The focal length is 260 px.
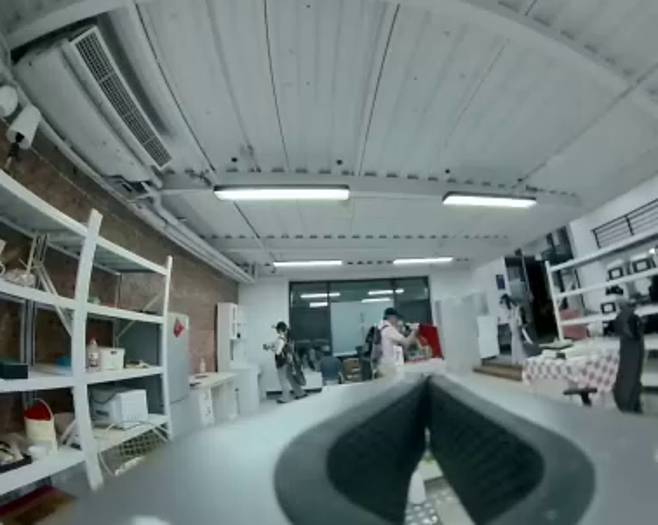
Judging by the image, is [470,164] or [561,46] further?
[470,164]

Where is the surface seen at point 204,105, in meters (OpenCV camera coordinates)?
(-1.017, -1.151, 1.862)

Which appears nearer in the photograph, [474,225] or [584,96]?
[584,96]

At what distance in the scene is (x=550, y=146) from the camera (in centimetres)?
186.7

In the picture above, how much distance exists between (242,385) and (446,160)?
4823 mm

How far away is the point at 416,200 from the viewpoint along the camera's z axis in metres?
3.237

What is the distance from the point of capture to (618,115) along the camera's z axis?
1.204m

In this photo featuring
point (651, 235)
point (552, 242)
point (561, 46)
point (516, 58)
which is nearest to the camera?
point (561, 46)

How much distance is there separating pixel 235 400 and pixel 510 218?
544.5 centimetres

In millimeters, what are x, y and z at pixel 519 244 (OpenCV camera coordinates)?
(3962, -358, 4521)

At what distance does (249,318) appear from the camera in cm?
602.8

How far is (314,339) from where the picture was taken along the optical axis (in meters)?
5.758

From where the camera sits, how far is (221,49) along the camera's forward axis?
1.403m

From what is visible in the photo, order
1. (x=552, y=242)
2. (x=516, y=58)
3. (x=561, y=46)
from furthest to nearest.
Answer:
(x=552, y=242) > (x=516, y=58) > (x=561, y=46)

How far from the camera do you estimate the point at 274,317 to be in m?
5.975

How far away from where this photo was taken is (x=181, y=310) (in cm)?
389.6

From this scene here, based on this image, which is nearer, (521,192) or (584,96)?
(584,96)

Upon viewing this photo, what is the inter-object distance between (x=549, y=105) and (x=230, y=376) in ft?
17.091

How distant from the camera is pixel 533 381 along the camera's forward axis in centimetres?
193.0

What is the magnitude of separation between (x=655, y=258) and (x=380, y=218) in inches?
143.41

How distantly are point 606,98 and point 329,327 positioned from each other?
5.877 meters

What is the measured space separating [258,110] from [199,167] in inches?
42.29

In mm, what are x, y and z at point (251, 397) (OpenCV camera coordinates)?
(-1489, 2393, 4686)
